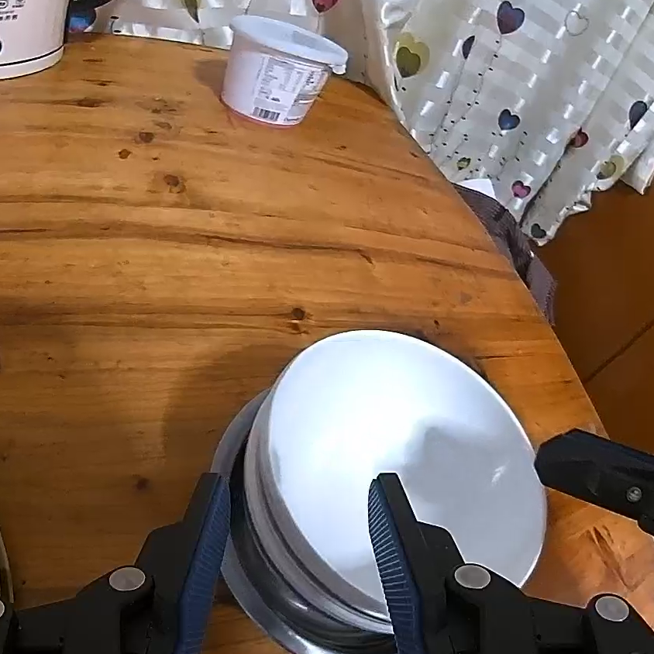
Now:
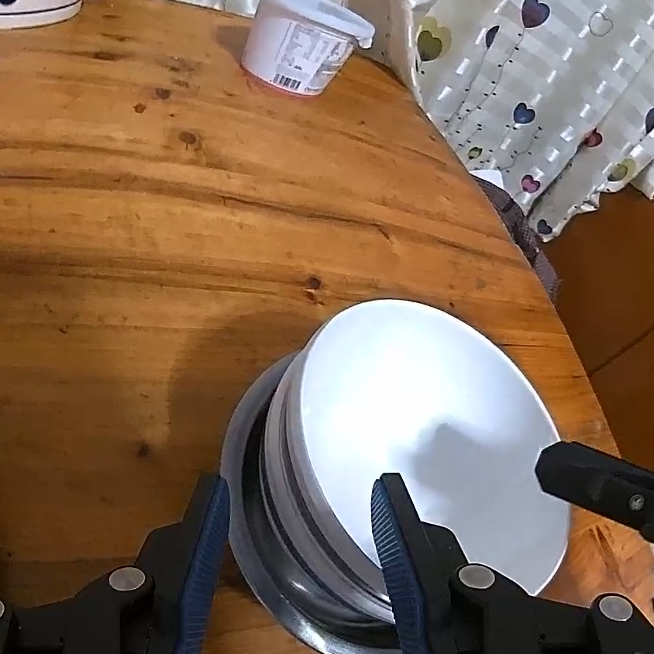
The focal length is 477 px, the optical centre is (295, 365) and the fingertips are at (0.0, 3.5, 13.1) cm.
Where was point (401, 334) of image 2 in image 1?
[373, 361]
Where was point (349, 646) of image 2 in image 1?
out of view
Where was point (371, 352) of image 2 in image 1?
[339, 383]
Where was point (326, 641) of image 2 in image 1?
[319, 652]
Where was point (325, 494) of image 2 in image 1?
[300, 526]
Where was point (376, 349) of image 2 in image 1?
[344, 379]
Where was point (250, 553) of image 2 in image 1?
[234, 572]
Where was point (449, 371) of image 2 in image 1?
[424, 393]
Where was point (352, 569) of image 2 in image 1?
[334, 591]
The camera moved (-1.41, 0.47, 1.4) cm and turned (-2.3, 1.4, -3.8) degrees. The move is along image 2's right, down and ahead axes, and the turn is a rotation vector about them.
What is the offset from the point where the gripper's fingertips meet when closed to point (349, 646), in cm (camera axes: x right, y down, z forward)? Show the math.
Match in image 1: out of view, so can't triangulate
Depth by eye ≈ 13.0 cm
Right of the camera ≈ 1.7 cm
Down from the camera ≈ 8.8 cm
Offset = (right, down, depth) - fingertips = (1.7, 8.8, 13.0) - (0.0, 3.5, 13.1) = (1.7, 5.3, -0.1) cm
Is that point where the fingertips would close? no
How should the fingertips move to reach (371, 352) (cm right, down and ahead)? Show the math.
Match in image 1: (339, 383)
Lens distortion: small
With the camera's turn undone = (339, 383) rotated by (2.3, -1.4, 3.8) degrees = (327, 366)
Shift in x = 327 - 371 = -44 px
Pixels from centre = 327 - 295 = 32 px
Depth = (focal length × move right - pixels from centre × move ahead) / shift = (477 × (-1.41) - 32 × 1.4) / (-44) = (-672.57 - 44.8) / (-44) = -717.37 / (-44) = 16.3 cm
Right of the camera = (x - centre x) × depth / focal length = (371 - 295) × 16.3 / 477 = 2.6 cm
Down from the camera = (y - centre y) × depth / focal length = (352 - 365) × 16.3 / 477 = -0.4 cm
Offset = (right, down, depth) - fingertips = (2.6, -0.4, 16.3) - (0.0, 3.5, 13.1) = (2.6, -3.9, 3.2) cm
Is that point where the fingertips would close? no
